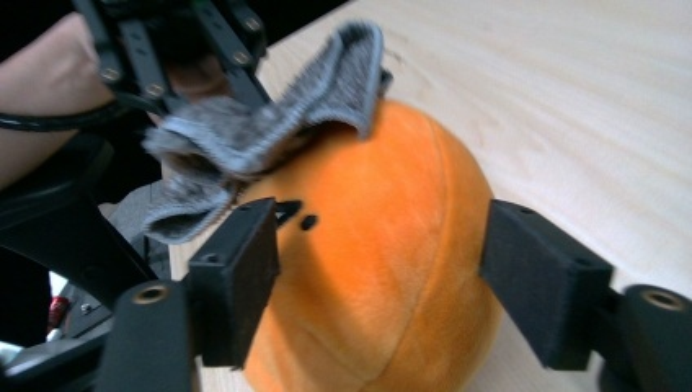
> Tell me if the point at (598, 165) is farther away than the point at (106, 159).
no
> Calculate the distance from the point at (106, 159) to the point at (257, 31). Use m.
Approximately 0.255 m.
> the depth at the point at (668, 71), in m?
About 0.230 m.
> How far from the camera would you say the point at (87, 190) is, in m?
The camera is 0.322 m from the point at (87, 190).
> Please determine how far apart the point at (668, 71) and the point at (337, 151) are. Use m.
Roughly 0.242 m.
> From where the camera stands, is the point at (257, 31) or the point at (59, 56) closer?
Pretty sure it's the point at (257, 31).
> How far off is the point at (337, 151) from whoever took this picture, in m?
Roughly 0.136 m from the viewpoint.
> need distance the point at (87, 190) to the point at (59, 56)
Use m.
About 0.124 m.
